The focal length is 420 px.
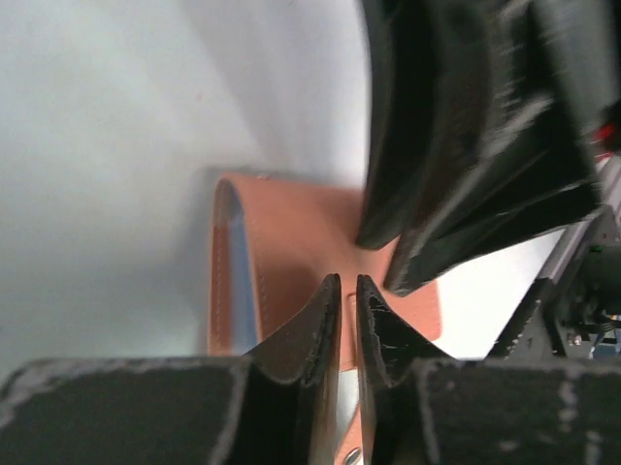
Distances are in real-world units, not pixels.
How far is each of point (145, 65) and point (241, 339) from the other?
0.099 metres

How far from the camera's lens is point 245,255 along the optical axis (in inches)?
5.86

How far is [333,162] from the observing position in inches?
7.65

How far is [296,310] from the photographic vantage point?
0.145 metres

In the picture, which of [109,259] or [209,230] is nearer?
[109,259]

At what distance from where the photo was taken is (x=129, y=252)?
13.9 centimetres

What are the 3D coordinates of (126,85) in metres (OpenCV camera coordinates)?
(-0.060, -0.048, 0.143)

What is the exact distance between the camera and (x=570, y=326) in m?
0.314

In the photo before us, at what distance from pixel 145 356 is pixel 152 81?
0.302 feet

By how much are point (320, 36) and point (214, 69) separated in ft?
0.202

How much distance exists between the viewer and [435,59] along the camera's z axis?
11.8 centimetres

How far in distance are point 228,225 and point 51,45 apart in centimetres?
7.5

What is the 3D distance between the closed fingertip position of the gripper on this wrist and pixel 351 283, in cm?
1.5

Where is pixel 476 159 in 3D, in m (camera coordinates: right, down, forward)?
(0.040, -0.018, 0.096)

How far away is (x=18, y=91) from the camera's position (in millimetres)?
126

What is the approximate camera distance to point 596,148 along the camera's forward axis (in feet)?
0.328

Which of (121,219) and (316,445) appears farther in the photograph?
(121,219)

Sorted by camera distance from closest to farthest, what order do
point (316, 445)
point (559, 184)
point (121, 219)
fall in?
point (316, 445) → point (559, 184) → point (121, 219)

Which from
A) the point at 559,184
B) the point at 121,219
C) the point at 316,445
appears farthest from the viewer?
the point at 121,219

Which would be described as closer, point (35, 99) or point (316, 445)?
point (316, 445)

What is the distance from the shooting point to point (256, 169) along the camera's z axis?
0.169m

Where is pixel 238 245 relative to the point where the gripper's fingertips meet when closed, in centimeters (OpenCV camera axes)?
(-3.9, -1.4, 0.4)

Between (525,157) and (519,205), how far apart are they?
0.050ft

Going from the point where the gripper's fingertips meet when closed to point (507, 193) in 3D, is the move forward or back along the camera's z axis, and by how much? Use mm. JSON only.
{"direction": "back", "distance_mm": 24}

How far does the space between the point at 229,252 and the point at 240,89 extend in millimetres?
65

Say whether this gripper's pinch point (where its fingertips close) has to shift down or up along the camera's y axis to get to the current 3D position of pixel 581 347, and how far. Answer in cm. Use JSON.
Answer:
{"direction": "down", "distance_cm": 7.7}

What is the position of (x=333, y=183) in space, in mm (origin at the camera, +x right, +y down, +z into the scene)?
(11, -23, 193)
